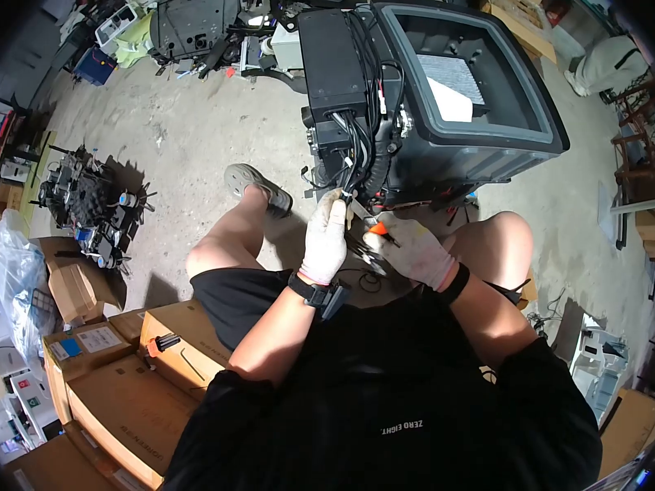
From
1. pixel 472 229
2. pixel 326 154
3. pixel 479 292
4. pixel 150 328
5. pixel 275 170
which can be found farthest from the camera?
pixel 275 170

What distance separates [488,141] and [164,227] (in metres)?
1.11

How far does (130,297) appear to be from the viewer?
0.94 meters

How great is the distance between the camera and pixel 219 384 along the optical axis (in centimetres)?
30.5

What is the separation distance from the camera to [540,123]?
304 millimetres

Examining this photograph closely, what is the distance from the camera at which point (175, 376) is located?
580mm

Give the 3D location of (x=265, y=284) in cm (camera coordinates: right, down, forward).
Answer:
(-11.2, 7.0, 44.0)

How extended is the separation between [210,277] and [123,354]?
545mm

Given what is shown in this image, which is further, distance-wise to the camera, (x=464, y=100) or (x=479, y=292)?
(x=464, y=100)

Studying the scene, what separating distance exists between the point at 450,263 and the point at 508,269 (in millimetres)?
142

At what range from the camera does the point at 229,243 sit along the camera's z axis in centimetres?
49.7

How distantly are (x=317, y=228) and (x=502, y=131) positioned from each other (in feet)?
1.15

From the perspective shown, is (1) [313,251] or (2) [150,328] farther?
(2) [150,328]

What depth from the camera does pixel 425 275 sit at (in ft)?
1.14

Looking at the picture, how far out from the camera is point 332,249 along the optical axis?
37.1cm

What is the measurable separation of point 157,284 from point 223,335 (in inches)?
30.18

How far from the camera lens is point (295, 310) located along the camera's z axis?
367 mm

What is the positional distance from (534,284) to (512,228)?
651mm

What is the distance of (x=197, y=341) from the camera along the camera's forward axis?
618 millimetres

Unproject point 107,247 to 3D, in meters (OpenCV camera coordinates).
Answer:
(-1.020, -0.011, 0.836)

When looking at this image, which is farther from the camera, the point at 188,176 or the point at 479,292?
the point at 188,176

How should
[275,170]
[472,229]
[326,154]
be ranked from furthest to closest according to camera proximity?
[275,170] > [472,229] > [326,154]

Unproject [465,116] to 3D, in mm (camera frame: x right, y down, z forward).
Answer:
(296, -284, 434)
